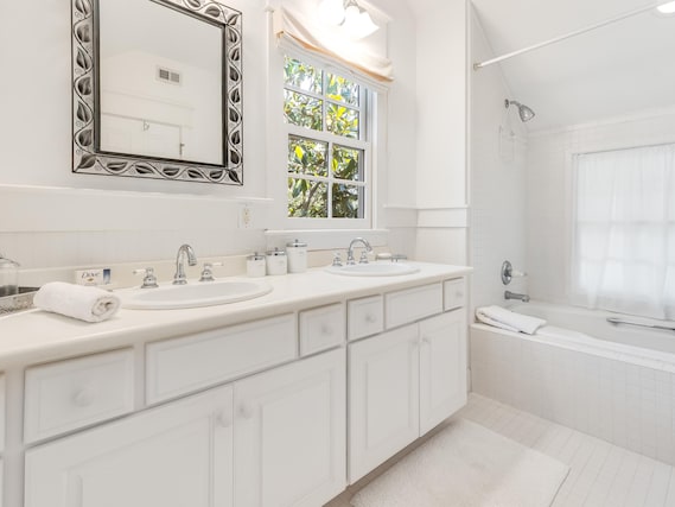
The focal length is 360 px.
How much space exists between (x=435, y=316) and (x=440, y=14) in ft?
6.50

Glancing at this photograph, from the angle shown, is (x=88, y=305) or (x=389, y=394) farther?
(x=389, y=394)

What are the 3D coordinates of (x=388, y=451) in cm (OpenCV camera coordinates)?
(21, 81, 146)

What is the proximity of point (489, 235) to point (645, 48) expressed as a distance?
53.9 inches

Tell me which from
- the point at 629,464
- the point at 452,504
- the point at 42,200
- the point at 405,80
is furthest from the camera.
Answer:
the point at 405,80

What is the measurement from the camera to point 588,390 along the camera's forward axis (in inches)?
74.7

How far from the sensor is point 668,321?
7.87ft

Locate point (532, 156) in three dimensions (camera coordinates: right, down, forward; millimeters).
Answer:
(1623, -812, 3019)

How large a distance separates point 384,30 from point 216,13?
1184 mm

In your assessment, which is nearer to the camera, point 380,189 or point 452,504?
point 452,504

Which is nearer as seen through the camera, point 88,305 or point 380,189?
point 88,305

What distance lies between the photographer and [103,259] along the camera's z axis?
124 centimetres

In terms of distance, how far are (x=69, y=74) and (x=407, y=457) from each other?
6.68ft

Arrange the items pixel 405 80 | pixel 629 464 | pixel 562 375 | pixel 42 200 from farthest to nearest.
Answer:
pixel 405 80, pixel 562 375, pixel 629 464, pixel 42 200

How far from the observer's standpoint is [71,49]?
1.16 meters

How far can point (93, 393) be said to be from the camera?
2.46ft

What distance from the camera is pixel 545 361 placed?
2.04 metres

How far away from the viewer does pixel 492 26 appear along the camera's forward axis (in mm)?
2381

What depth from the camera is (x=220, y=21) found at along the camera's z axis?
1.50 meters

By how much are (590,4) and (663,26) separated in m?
0.41

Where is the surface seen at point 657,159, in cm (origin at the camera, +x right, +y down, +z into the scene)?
(212, -62, 242)

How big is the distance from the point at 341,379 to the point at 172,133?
1.13 meters

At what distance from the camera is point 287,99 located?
1843 millimetres
